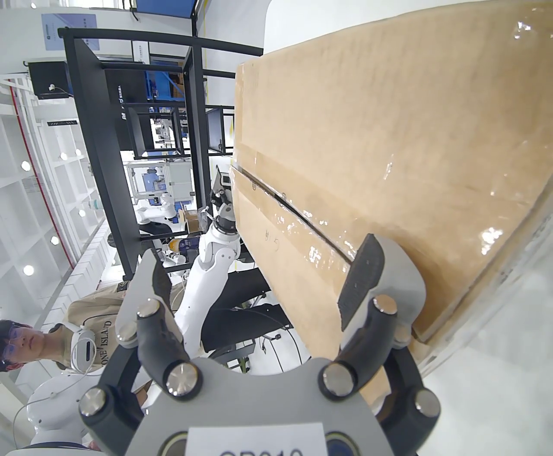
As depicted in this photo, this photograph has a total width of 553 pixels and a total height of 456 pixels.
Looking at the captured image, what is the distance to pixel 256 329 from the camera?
92.2 cm

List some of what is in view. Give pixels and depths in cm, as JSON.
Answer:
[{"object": "box", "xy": [389, 129], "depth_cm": 9.2}]

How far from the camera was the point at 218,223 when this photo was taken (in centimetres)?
49.2

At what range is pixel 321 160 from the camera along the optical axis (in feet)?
0.452

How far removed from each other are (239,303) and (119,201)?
650 millimetres

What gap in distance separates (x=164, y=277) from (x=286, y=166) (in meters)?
0.128

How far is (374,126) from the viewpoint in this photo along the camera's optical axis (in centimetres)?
9.8

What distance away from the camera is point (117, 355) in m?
0.071

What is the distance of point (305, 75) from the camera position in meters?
0.138

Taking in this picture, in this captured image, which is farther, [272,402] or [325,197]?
[325,197]

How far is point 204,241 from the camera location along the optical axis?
52.1 centimetres

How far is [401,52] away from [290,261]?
0.167 m

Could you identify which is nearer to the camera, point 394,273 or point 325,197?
point 394,273

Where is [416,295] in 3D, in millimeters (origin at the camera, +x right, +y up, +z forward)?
(56, -26, 76)

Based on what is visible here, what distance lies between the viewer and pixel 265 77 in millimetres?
191

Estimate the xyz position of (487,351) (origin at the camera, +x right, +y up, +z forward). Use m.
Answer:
(0.217, -0.123, 0.184)

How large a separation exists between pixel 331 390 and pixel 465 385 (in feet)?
0.930

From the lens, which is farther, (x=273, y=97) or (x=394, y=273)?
(x=273, y=97)
